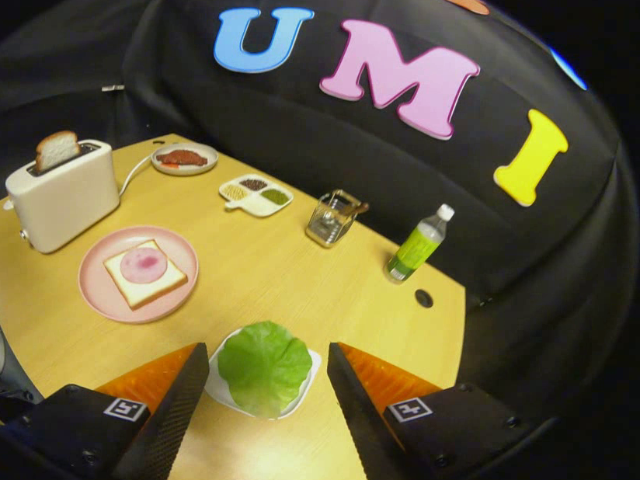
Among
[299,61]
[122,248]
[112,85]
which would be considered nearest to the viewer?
[122,248]

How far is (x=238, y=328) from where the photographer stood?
0.335 m

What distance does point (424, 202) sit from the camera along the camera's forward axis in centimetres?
64.1

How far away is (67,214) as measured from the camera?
0.279 metres

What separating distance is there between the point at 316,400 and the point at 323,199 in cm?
42.3

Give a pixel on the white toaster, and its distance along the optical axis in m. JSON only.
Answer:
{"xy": [69, 199], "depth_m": 0.269}

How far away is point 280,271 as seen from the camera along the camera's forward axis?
45.0cm

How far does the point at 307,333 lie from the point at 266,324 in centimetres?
7.1

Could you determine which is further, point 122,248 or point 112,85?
point 112,85

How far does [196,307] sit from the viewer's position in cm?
34.0

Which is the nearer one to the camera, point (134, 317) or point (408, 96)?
point (134, 317)

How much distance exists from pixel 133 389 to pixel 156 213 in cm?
50.6

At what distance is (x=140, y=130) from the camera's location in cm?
83.6

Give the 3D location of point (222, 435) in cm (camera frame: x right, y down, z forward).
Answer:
(-10.6, 28.2, 20.8)

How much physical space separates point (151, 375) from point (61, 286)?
0.389 metres

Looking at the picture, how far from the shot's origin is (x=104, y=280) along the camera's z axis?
296 millimetres

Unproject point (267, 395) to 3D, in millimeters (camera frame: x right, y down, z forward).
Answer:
(-55, 221, 254)

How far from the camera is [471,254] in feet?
2.175
